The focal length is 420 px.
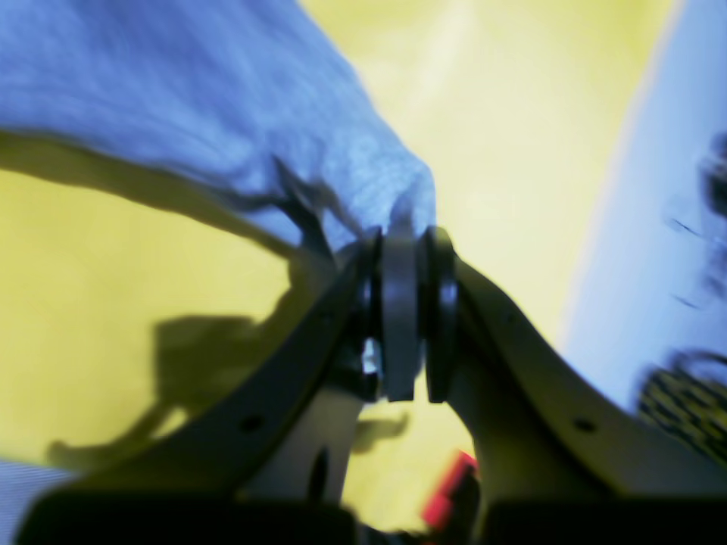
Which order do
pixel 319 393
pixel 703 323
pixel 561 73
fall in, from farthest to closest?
1. pixel 703 323
2. pixel 561 73
3. pixel 319 393

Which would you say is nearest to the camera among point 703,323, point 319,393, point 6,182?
point 319,393

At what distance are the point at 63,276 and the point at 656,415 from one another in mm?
489

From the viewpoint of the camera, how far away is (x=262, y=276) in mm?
225

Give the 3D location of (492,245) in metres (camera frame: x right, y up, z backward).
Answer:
(0.096, 0.020, -0.299)

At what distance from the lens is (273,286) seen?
0.229 meters

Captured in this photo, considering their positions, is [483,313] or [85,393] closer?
[483,313]

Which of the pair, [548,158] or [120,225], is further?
[548,158]

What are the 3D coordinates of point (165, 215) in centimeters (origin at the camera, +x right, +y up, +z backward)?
(-8.9, 2.6, -19.9)

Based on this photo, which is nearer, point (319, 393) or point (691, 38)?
point (319, 393)

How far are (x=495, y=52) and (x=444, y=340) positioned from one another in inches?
10.47

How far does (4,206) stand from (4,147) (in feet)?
0.072

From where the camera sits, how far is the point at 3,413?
0.595 feet

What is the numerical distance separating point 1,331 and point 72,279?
30mm

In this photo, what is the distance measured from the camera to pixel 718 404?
1.175 ft

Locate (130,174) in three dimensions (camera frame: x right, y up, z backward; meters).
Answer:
(-0.100, 0.043, -0.193)

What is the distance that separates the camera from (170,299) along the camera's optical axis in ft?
0.671

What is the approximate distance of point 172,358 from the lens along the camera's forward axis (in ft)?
0.682

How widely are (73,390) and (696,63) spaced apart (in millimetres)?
606

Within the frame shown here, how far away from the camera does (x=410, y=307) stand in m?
0.091

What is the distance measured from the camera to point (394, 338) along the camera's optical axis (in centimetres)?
9.3

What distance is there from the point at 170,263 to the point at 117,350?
0.044 m

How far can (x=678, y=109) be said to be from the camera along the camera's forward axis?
1.321 ft
